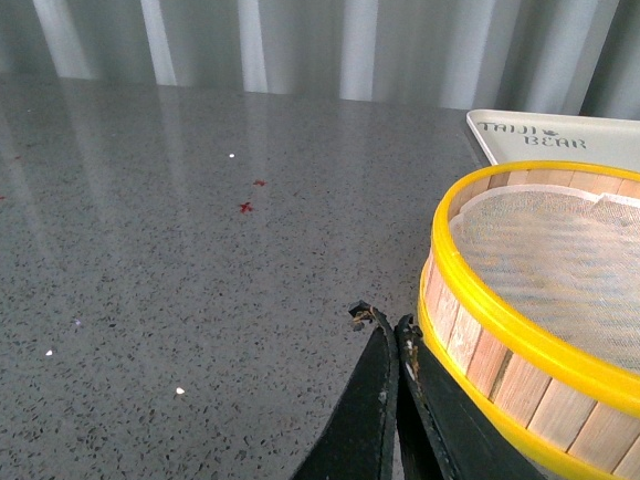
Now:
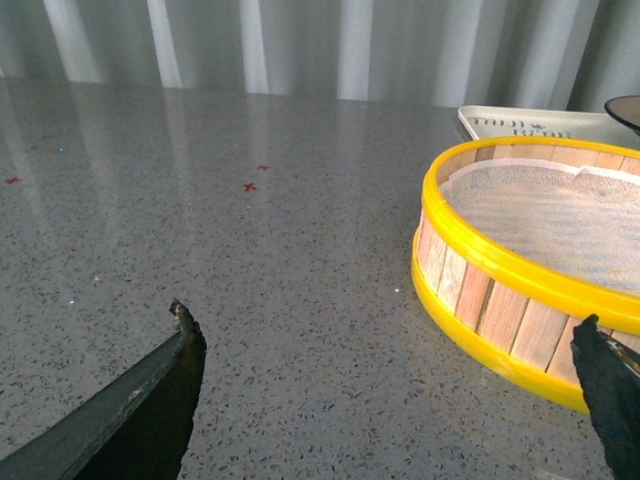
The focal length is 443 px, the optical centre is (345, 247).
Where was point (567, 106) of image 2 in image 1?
[580, 108]
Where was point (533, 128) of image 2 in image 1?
[545, 135]
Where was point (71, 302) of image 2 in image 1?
[48, 353]
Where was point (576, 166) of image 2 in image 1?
[596, 193]
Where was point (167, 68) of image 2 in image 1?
[161, 65]
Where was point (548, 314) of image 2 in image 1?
[573, 397]
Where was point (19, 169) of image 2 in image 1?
[0, 185]
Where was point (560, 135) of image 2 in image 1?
[575, 146]
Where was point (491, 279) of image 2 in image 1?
[509, 350]
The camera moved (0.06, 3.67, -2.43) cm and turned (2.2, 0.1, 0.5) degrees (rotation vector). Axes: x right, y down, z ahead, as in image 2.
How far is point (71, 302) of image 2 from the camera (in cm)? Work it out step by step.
Match in image 1: (48, 353)
Lens distortion: small
Without the rotation = (48, 353) rotated by (-2.2, -0.1, -0.5) degrees = (45, 374)
Disparity in y = 374 - 302 = 72 px
Pixels from centre = 374 - 247 = 127 px
Depth = (focal length * move down - pixels from centre * move ahead) / disparity = (443 * 3.67 - 127 * (-2.43)) / 72 = (1625.81 - (-308.61)) / 72 = 1934.42 / 72 = 26.9 cm
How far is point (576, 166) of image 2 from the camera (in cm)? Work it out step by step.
Match in image 1: (596, 193)
Lens distortion: small
Without the rotation = (596, 193) rotated by (-2.2, -0.1, -0.5) degrees = (594, 208)
Disparity in y = 208 - 166 = 42 px
Pixels from centre = 208 - 247 = -39 px
Depth = (focal length * move down - pixels from centre * move ahead) / disparity = (443 * 3.67 - (-39) * (-2.43)) / 42 = (1625.81 - 94.77) / 42 = 1531.04 / 42 = 36.5 cm
